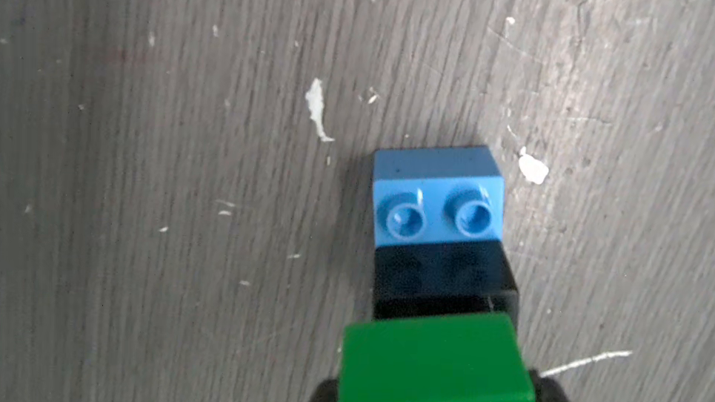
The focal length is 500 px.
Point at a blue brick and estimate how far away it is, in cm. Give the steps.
Pixel: (439, 190)
Opposite edges: (373, 198), (504, 194)
Size in the image = sqrt((504 - 373)^2 + (198 - 194)^2) = 131 px
Physical size ≈ 3.1 cm
Distance = focal length * physical size / size in the image = 500 * 3.1 / 131 = 11.8 cm
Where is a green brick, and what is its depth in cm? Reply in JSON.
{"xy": [434, 381], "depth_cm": 7.8}
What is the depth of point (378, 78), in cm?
12.9
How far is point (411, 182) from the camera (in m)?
0.116
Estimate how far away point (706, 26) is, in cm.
13.3
